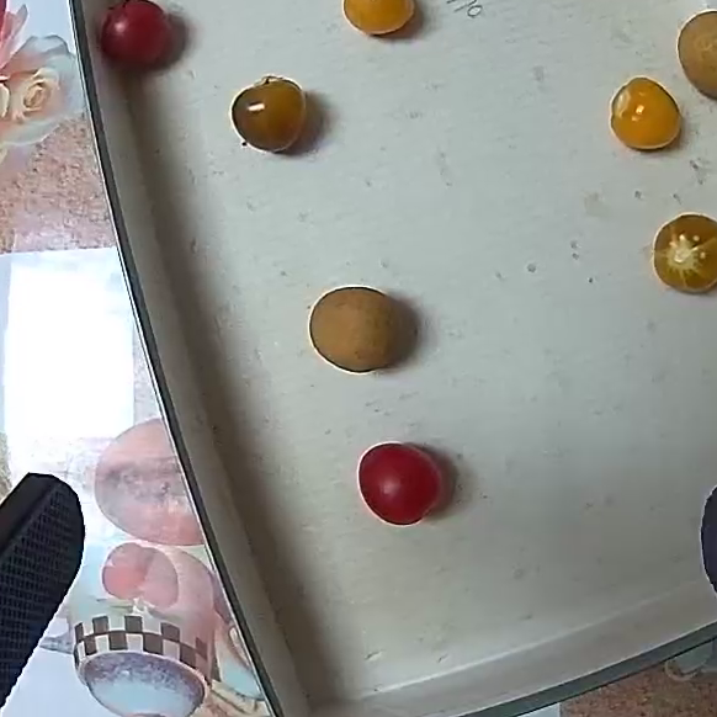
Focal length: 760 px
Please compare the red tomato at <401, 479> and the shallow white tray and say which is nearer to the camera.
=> the red tomato
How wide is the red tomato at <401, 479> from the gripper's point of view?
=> 2.3 cm
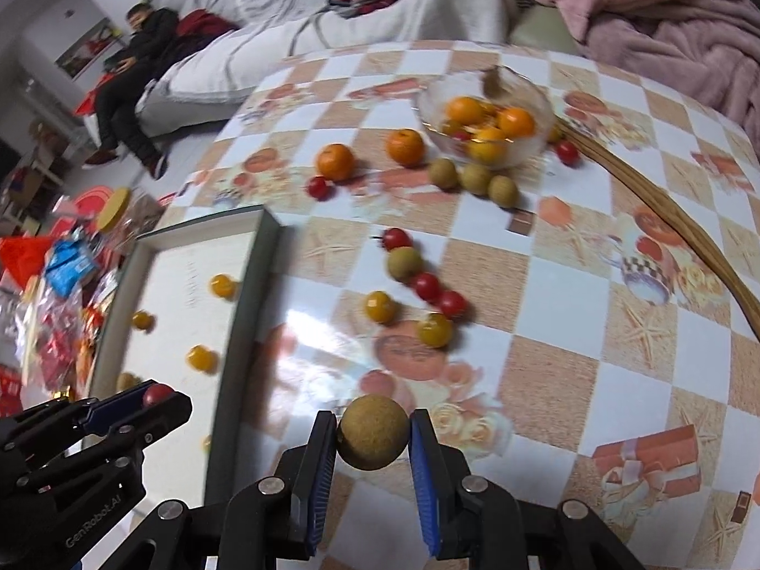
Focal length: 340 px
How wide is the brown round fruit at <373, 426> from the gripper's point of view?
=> 2.3 cm
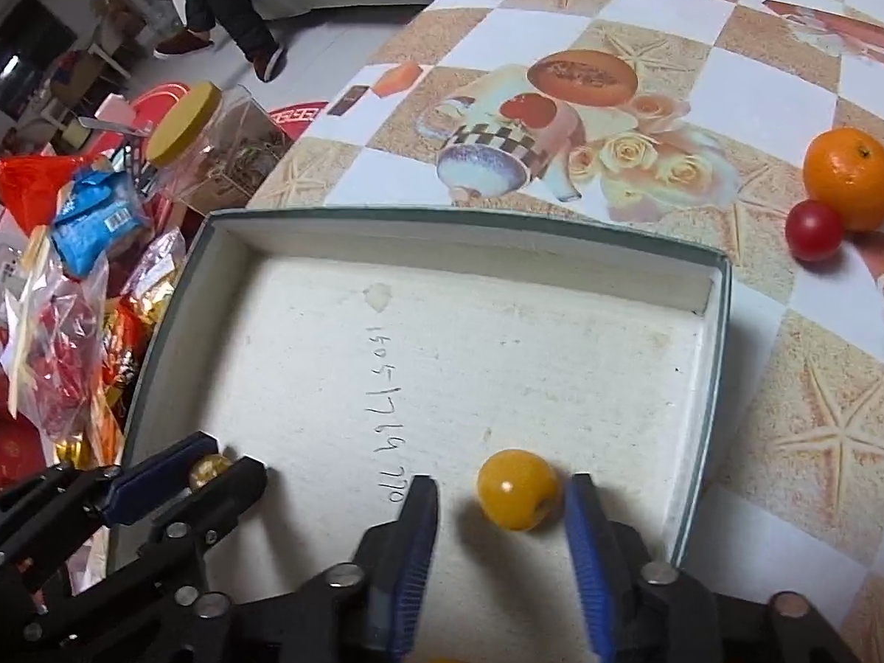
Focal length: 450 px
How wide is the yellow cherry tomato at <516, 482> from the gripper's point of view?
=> 2.2 cm
